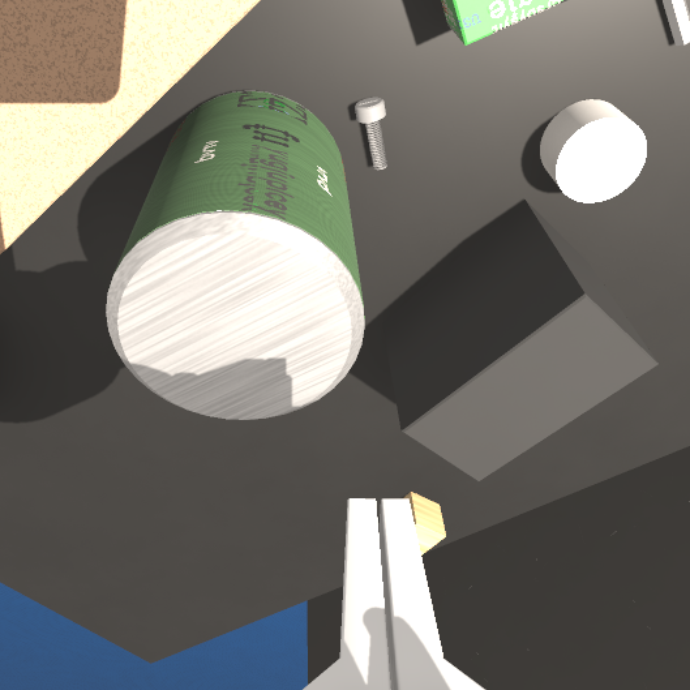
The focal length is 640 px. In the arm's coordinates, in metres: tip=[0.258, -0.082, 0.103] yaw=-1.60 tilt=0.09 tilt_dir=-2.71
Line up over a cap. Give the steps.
Cap: at (592, 150)
Where the gripper would land: (353, 328)
Gap right in the picture: about 0.097 m
Gap up in the picture: about 0.017 m
Picture right, in the arm's axes = (cos(yaw), sin(yaw)) = (cos(-1.60), sin(-1.60)) = (-0.029, -1.000)
Picture up, in the arm's axes = (-sin(yaw), cos(yaw)) = (1.000, -0.029)
Move = gap right * picture right + gap up * picture up = 0.097 * (-0.029, -1.000) + 0.017 * (1.000, -0.029) = (0.014, -0.097) m
Goal = tip + move = (0.258, -0.082) + (0.014, -0.097) = (0.272, -0.179) m
Distance to move = sqrt(0.014^2 + (-0.097)^2) = 0.098 m
Lined up before moving (within 0.02 m)? 0.098 >= 0.02, so no
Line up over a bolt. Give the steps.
Bolt: at (372, 118)
Where the gripper would land: (353, 328)
Gap right in the picture: about 0.013 m
Gap up in the picture: about 0.026 m
Picture right, in the arm's axes = (cos(yaw), sin(yaw)) = (cos(-1.60), sin(-1.60)) = (-0.029, -1.000)
Picture up, in the arm's axes = (-sin(yaw), cos(yaw)) = (1.000, -0.029)
Move = gap right * picture right + gap up * picture up = 0.013 * (-0.029, -1.000) + 0.026 * (1.000, -0.029) = (0.026, -0.014) m
Goal = tip + move = (0.258, -0.082) + (0.026, -0.014) = (0.284, -0.096) m
Distance to move = sqrt(0.026^2 + (-0.014)^2) = 0.030 m
Lined up before moving (within 0.02 m)? 0.030 >= 0.02, so no
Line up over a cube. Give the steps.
Cube: at (427, 521)
Where the gripper would land: (353, 328)
Gap right in the picture: about 0.057 m
Gap up in the picture: about -0.214 m
Picture right, in the arm's axes = (cos(yaw), sin(yaw)) = (cos(-1.60), sin(-1.60)) = (-0.029, -1.000)
Picture up, in the arm's axes = (-sin(yaw), cos(yaw)) = (1.000, -0.029)
Move = gap right * picture right + gap up * picture up = 0.057 * (-0.029, -1.000) + (-0.214) * (1.000, -0.029) = (-0.216, -0.051) m
Goal = tip + move = (0.258, -0.082) + (-0.216, -0.051) = (0.042, -0.133) m
Distance to move = sqrt((-0.216)^2 + (-0.051)^2) = 0.222 m
Lined up before moving (within 0.02 m)? 0.222 >= 0.02, so no
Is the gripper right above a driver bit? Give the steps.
Driver bit: at (675, 7)
Where the gripper would land: (353, 328)
Gap right in the picture: about 0.120 m
Gap up in the picture: about 0.064 m
Picture right, in the arm's axes = (cos(yaw), sin(yaw)) = (cos(-1.60), sin(-1.60)) = (-0.029, -1.000)
Picture up, in the arm's axes = (-sin(yaw), cos(yaw)) = (1.000, -0.029)
Move = gap right * picture right + gap up * picture up = 0.120 * (-0.029, -1.000) + 0.064 * (1.000, -0.029) = (0.061, -0.122) m
Goal = tip + move = (0.258, -0.082) + (0.061, -0.122) = (0.319, -0.204) m
Distance to move = sqrt(0.061^2 + (-0.122)^2) = 0.136 m
Lined up (within 0.02 m)? 0.136 >= 0.02, so no
